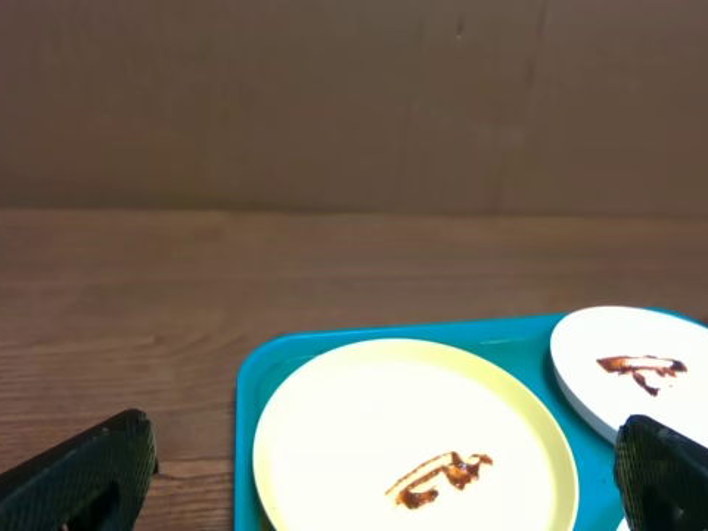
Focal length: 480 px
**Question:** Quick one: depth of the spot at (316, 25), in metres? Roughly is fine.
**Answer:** 0.51

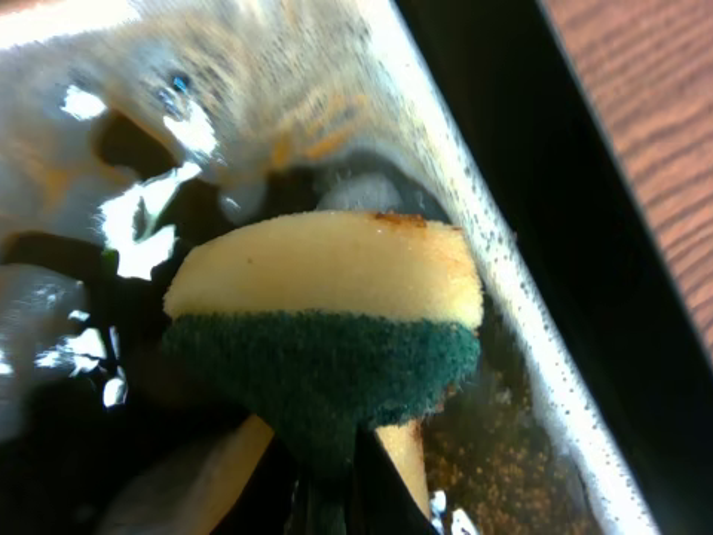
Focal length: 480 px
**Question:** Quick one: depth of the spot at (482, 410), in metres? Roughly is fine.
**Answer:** 0.13

